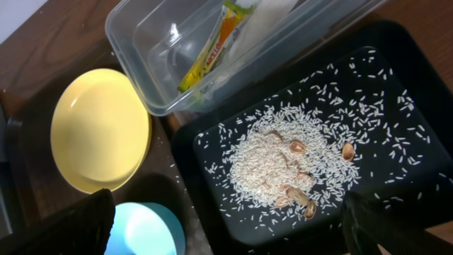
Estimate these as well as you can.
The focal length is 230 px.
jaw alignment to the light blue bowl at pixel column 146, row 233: Left: 4in, down: 8in
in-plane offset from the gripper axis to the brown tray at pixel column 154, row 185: Left: 4in, down: 5in
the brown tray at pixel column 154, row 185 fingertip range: 10in
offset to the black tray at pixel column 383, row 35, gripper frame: Right: 7in, up: 2in, forward: 7in
